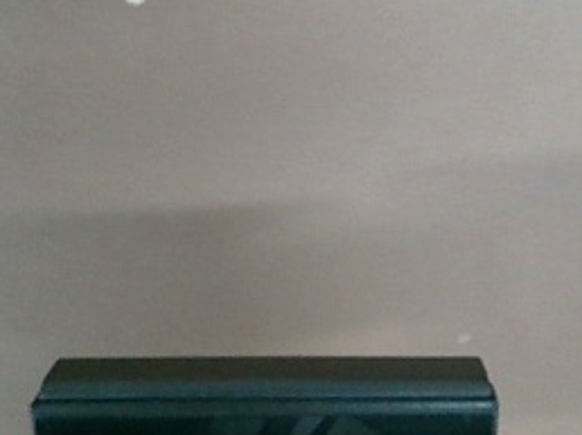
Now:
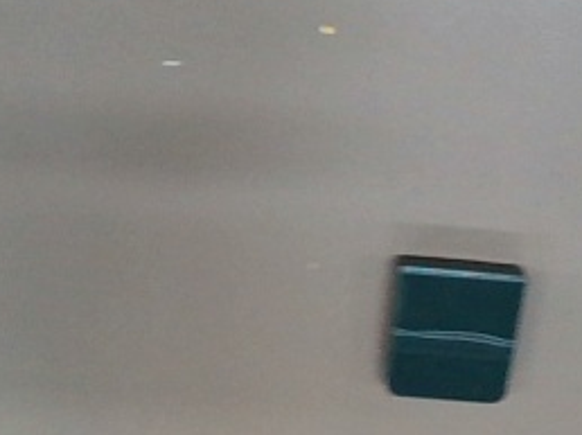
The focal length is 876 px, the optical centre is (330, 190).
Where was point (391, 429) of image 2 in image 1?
out of view
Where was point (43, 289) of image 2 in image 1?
out of view
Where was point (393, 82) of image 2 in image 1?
out of view
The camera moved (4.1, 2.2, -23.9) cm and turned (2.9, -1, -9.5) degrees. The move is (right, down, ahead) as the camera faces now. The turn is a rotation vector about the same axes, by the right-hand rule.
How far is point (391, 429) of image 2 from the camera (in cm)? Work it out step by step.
Match in image 1: out of view, so can't triangulate
Depth by eye ≈ 53.0 cm
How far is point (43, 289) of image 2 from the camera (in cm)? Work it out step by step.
Match in image 1: out of view, so can't triangulate
Depth by eye ≈ 50.4 cm
